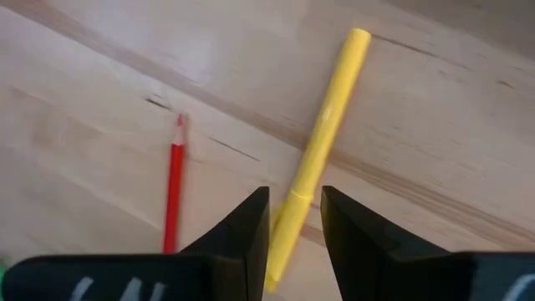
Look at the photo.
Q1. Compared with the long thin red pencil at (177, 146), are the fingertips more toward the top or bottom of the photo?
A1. bottom

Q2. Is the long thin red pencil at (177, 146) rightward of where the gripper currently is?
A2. no

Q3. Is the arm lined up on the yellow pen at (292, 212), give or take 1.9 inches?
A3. yes

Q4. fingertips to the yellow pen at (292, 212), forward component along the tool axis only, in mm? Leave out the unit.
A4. 23

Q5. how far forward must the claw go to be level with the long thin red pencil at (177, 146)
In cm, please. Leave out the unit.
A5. 4.1

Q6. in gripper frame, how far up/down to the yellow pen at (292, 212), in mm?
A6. down by 23

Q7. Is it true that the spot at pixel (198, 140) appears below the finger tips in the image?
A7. no

